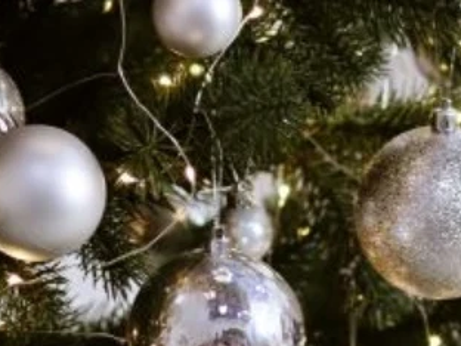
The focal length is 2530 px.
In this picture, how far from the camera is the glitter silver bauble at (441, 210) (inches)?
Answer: 46.5 inches.
